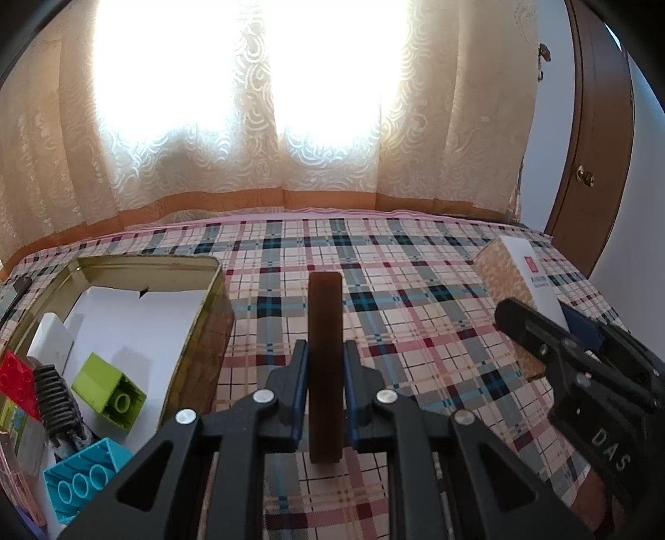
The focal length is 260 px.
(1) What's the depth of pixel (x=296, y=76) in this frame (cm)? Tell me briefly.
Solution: 23.8 centimeters.
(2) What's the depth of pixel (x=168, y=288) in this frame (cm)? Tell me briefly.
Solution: Pixel (x=168, y=288) sits about 19.4 centimeters away.
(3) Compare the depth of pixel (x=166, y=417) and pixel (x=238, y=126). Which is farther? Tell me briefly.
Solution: Pixel (x=238, y=126) is more distant.
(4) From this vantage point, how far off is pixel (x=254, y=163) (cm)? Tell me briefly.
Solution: About 31.0 centimeters.
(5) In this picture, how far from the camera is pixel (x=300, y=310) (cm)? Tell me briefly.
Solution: Approximately 21.2 centimeters.
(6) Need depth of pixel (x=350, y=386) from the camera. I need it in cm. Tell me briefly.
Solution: That's 8.6 centimeters.
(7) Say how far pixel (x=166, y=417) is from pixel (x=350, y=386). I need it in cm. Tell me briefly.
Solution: They're about 8.1 centimeters apart.
